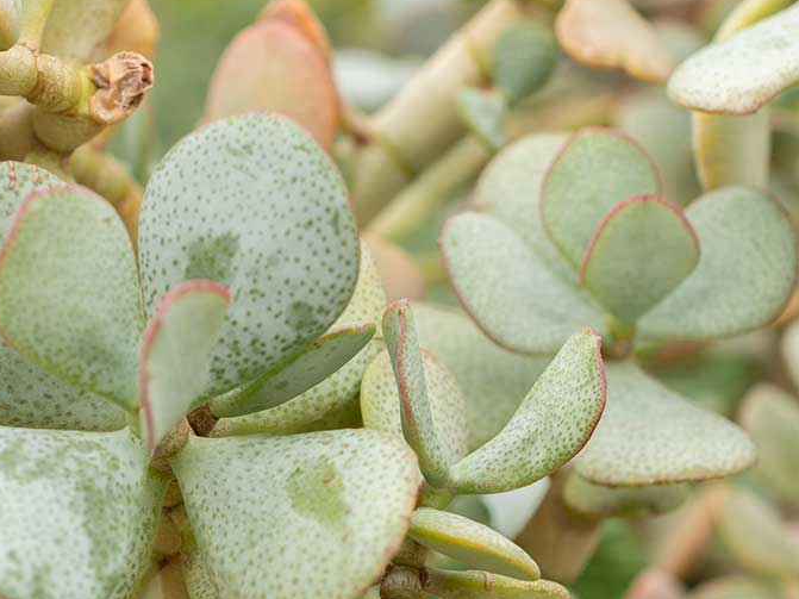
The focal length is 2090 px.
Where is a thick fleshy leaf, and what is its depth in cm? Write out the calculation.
Position in the image: (250, 236)
Endpoints: (224, 119), (279, 359)
Apparent span = √((279 - 224)² + (359 - 119)²) = 246 px
Real span ≈ 5.0 cm
Distance from the camera = focal length × real span / apparent span = 2090 × 5.0 / 246 = 42.5 cm
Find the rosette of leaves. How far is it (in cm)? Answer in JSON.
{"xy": [126, 388], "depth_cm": 42.9}
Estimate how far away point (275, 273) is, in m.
0.421
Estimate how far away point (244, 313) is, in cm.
42.1
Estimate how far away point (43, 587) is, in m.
0.387
